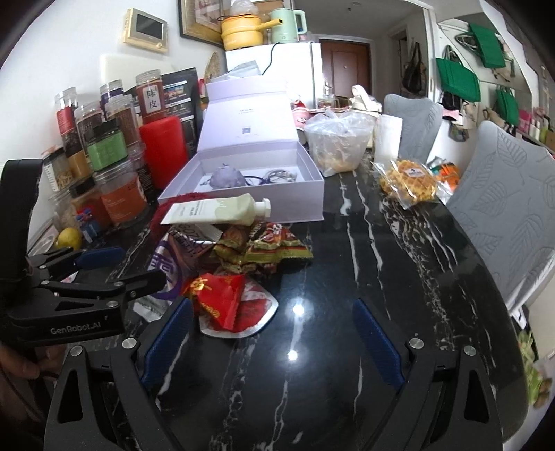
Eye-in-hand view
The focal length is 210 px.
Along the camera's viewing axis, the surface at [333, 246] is 24 cm out.
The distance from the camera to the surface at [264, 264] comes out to 19 cm.
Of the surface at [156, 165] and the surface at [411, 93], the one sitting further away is the surface at [411, 93].
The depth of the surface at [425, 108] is 51 cm.
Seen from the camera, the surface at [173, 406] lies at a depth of 11 cm.
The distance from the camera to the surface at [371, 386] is 12 cm.
